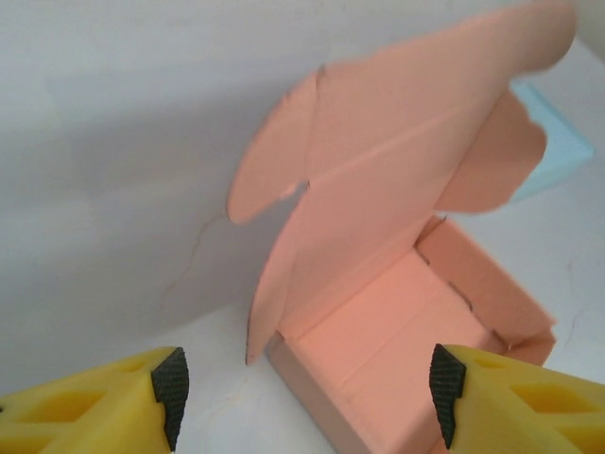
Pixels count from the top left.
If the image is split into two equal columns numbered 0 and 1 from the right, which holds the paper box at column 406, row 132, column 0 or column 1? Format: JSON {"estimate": "column 0"}
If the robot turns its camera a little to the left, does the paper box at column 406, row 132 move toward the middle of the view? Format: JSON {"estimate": "no"}
